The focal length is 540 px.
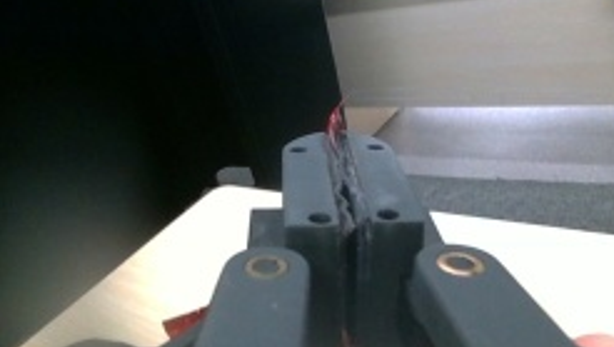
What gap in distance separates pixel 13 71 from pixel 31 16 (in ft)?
0.494

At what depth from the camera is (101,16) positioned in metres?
1.497

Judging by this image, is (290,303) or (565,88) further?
(565,88)

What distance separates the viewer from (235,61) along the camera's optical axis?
170.7 centimetres

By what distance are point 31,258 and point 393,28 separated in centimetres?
124.5

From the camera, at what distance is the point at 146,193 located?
65.26 inches

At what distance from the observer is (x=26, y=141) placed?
4.433 ft

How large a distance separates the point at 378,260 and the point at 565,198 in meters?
1.708

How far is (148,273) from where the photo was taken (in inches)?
24.71

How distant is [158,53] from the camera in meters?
1.664

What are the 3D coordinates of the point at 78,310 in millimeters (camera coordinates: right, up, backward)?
(-254, -152, -600)

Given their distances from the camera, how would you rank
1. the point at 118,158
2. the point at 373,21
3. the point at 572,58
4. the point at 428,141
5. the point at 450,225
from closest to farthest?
the point at 450,225 → the point at 572,58 → the point at 118,158 → the point at 373,21 → the point at 428,141

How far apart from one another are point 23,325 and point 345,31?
1307mm

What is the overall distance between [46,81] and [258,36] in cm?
60.7

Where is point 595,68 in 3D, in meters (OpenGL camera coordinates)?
(0.758, 0.277, -1.439)

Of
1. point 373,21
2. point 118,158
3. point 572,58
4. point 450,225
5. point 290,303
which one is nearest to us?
point 290,303

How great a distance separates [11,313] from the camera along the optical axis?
135.8 centimetres

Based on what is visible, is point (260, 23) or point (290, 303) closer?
point (290, 303)

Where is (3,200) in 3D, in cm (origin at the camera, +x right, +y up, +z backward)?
(-75.3, -6.8, -131.8)

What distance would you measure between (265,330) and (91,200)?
1.573 metres

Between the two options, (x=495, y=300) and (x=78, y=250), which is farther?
(x=78, y=250)

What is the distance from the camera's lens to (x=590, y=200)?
1580 mm

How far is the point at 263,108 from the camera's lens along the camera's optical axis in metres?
1.745
